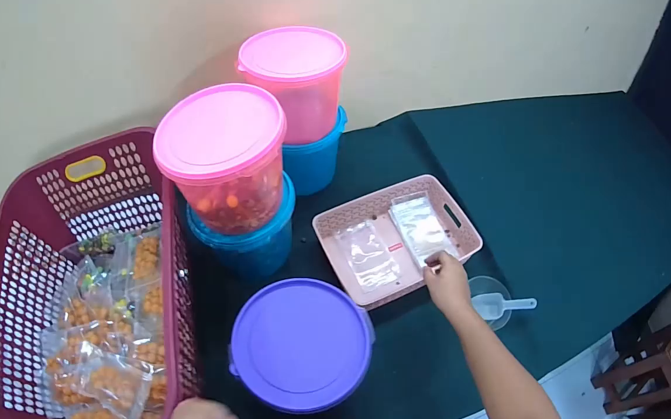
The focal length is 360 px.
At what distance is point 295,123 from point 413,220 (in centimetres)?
35.9

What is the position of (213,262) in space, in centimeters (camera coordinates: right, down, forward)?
(-25.8, 10.9, 72.1)

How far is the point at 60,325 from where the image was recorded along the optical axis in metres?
0.58

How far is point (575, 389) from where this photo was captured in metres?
1.31

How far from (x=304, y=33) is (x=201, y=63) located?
0.24 metres

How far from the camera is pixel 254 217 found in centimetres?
60.2

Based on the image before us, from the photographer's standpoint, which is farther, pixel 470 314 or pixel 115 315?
pixel 115 315

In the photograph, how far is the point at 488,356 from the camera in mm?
439

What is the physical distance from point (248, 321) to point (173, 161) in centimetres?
27.1

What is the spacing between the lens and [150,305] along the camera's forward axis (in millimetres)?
574

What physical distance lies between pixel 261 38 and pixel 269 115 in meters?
0.23

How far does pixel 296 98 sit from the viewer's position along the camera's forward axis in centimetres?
69.5

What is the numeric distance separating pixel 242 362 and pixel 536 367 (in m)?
0.71

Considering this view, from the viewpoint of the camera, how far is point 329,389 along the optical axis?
0.47m

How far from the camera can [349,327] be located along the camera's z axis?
518 millimetres

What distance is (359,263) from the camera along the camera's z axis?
2.606ft

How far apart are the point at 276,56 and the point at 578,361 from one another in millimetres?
1814

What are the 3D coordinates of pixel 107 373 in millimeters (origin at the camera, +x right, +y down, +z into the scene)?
(-390, 270, 473)

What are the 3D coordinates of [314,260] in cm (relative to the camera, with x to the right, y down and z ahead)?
(-4.4, 11.0, 77.3)
